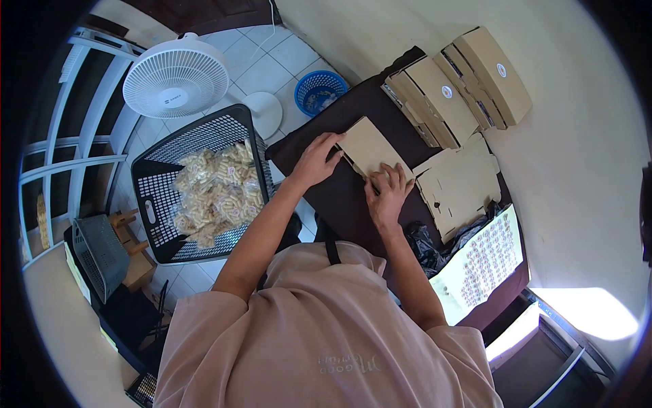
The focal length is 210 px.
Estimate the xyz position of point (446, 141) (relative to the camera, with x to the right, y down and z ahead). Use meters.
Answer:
(0.244, -0.163, 0.403)

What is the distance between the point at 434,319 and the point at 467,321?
75.2cm

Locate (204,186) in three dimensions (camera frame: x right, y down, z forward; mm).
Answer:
(-507, -107, 680)

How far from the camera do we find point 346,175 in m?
0.540

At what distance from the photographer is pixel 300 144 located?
0.483 m

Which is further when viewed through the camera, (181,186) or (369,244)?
(181,186)

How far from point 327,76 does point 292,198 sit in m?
0.888

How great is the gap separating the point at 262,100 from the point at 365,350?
4.519ft

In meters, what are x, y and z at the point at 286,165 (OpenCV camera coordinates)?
(-0.120, -0.116, 0.479)

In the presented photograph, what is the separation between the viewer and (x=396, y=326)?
9.24 inches

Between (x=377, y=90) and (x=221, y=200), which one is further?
(x=221, y=200)

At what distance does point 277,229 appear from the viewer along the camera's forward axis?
0.384 m

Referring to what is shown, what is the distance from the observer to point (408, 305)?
0.384 m

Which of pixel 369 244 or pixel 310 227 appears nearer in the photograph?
pixel 369 244

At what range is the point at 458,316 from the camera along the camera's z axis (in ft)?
2.168

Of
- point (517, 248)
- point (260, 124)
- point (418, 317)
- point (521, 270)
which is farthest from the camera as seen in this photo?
point (260, 124)

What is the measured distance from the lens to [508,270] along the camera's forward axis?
0.627 m

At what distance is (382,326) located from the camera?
226 millimetres

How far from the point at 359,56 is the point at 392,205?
0.741 meters

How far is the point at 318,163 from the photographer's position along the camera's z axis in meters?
0.424

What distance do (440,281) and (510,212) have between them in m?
0.345

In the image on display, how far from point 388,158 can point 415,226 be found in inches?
8.23

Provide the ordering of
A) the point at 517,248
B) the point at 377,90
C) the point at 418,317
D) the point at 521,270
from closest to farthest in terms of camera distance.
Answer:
1. the point at 418,317
2. the point at 377,90
3. the point at 517,248
4. the point at 521,270
